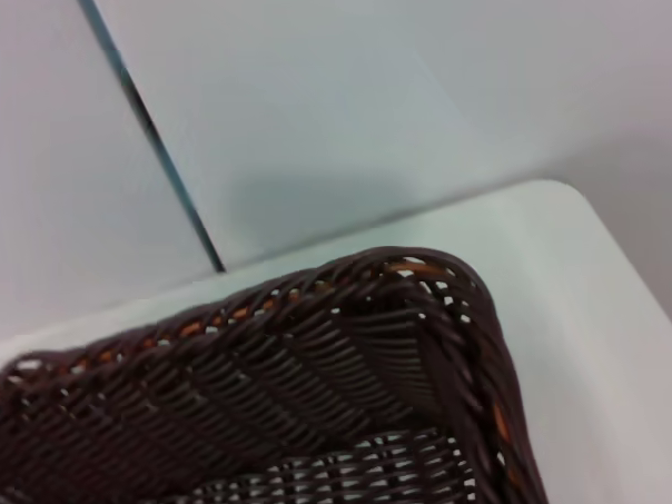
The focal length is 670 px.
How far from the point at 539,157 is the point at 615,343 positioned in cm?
15.2

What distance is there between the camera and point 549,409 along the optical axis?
417 mm

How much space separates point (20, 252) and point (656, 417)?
1.414ft

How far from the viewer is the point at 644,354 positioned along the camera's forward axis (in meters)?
0.42

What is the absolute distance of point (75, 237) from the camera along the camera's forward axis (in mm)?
480

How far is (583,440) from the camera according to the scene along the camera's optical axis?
16.16 inches

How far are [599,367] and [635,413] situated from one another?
3.3 centimetres

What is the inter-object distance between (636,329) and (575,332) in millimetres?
37

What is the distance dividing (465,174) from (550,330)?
0.439ft

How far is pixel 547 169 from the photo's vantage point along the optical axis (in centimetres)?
50.8

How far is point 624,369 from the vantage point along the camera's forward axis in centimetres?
42.0

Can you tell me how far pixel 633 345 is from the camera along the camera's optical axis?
42.5 centimetres

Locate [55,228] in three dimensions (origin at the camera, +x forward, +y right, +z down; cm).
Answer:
(47.7, -19.6, -1.6)

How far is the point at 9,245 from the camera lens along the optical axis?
47.6cm

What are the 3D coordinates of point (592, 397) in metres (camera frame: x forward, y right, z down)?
(0.417, 0.158, 0.090)

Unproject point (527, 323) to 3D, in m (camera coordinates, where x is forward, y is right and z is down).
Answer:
(0.440, 0.125, 0.047)

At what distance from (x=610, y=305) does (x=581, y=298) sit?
1.8 centimetres

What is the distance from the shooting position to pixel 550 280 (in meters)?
0.45
